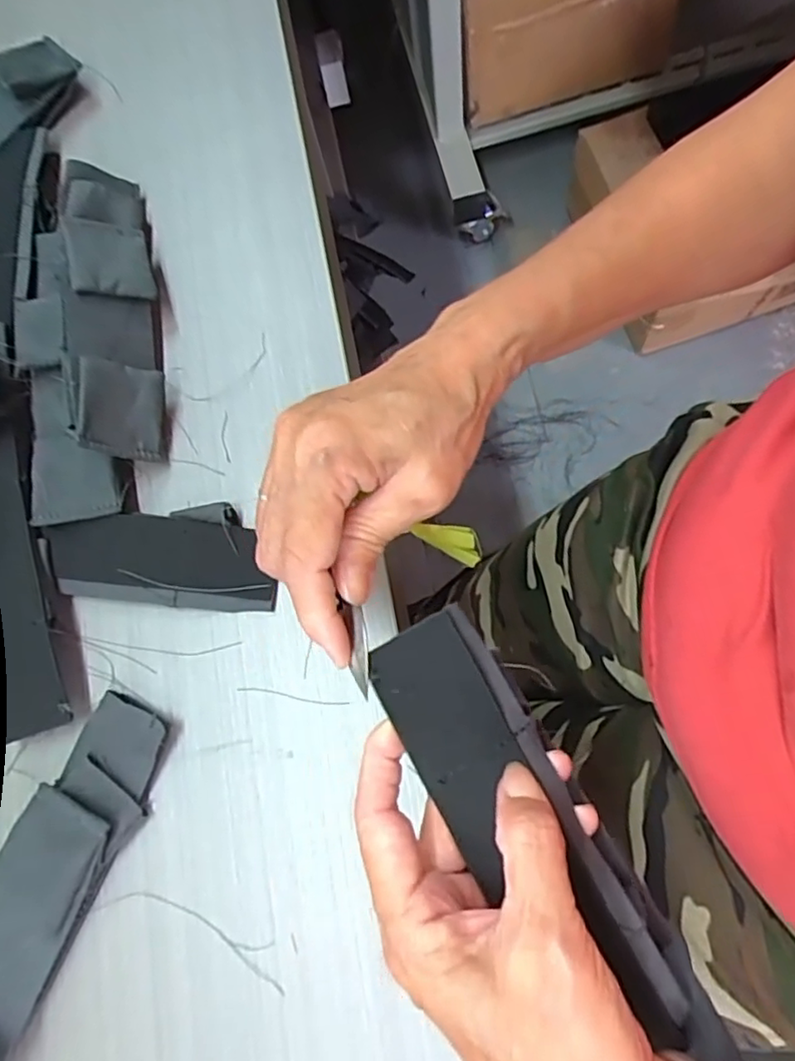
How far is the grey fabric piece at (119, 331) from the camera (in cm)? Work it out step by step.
Opposite edges: (102, 171), (119, 457)
Actual size ≈ 16.7 cm
Size in pixels = √((119 − 102)² + (457 − 171)²) = 287 px
Focal length ≈ 620 px
Distance = focal length × actual size / size in pixels = 620 × 16.7 / 287 = 36.1 cm
